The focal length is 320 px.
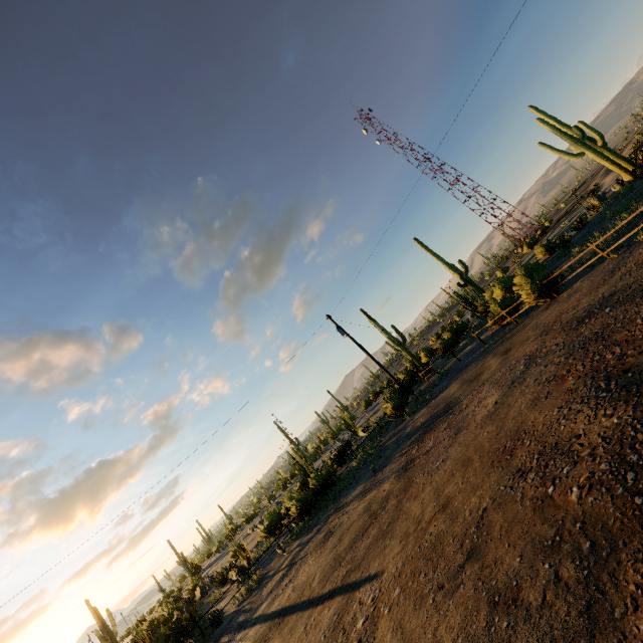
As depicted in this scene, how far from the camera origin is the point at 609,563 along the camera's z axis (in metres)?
3.01

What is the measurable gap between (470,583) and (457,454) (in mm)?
4149

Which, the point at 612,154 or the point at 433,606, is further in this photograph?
the point at 612,154

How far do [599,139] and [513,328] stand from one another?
2067 centimetres

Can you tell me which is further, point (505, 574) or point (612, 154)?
point (612, 154)

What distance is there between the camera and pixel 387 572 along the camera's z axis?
20.5 feet

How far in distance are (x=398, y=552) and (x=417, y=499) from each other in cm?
168

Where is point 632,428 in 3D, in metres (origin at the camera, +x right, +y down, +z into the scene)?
(3.88, 1.34, 4.02)

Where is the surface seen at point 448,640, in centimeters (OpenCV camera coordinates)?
(149, 373, 376)

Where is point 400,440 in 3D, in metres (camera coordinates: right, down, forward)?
(3.80, 5.74, 15.49)

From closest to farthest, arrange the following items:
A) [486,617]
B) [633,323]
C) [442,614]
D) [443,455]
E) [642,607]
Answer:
[642,607] → [486,617] → [442,614] → [633,323] → [443,455]

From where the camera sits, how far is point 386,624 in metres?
5.01

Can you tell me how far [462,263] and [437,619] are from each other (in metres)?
28.2

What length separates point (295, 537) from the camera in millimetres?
16594

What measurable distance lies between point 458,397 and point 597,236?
13.4m

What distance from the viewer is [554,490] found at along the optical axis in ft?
14.1

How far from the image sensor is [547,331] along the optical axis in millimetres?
10805

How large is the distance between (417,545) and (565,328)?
7.26 metres

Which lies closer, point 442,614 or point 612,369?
point 442,614

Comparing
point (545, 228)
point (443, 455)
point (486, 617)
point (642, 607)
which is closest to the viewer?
point (642, 607)

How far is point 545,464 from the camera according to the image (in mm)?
4879

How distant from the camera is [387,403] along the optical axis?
23.3 meters

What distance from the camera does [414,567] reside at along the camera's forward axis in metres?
5.56
